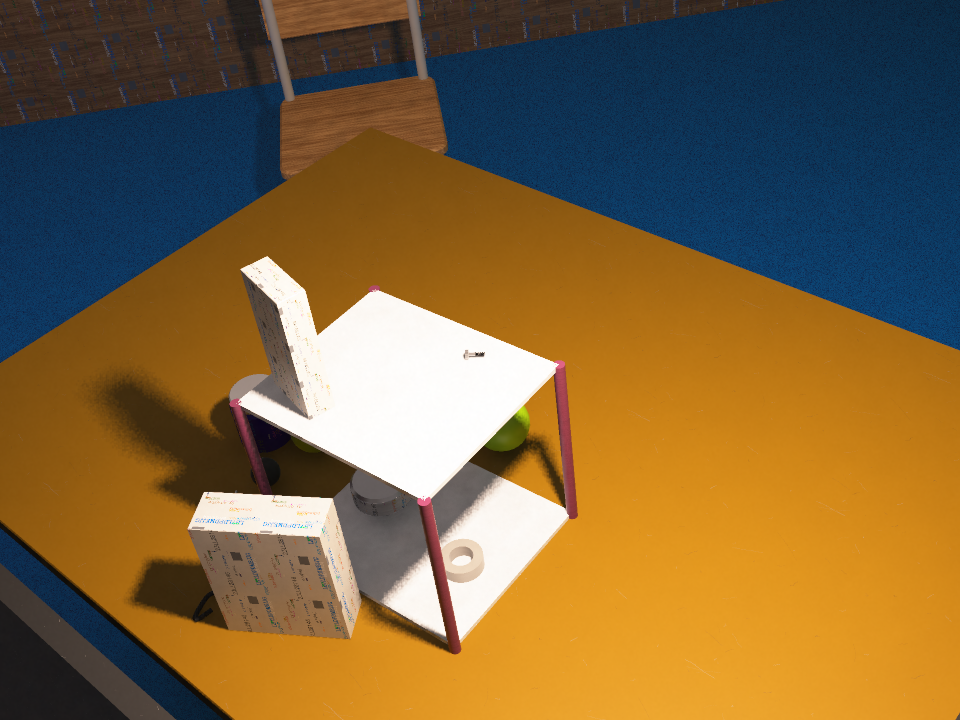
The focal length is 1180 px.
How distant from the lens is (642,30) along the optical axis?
14.475 feet

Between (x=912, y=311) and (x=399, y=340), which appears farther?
(x=912, y=311)

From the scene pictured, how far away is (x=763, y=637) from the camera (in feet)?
4.68

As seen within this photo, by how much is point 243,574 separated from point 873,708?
0.75m

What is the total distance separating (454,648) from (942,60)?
3.31 metres

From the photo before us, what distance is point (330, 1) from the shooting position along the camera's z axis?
3.17 m

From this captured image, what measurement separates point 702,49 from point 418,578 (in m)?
3.17

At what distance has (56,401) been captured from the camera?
1.90 m

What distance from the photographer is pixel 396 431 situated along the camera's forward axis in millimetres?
1369

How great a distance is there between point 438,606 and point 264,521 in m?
0.26

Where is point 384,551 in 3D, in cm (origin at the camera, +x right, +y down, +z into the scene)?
(-12.8, 25.6, 158.4)

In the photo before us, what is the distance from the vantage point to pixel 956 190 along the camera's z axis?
11.289ft

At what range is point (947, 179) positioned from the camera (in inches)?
137.27

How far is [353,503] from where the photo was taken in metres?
1.66

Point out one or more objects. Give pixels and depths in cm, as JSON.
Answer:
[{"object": "box", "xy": [288, 336], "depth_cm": 131.6}]

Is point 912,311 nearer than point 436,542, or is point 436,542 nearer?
point 436,542

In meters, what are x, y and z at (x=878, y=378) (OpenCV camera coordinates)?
(0.584, 0.027, 1.736)

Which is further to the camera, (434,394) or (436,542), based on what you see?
(434,394)
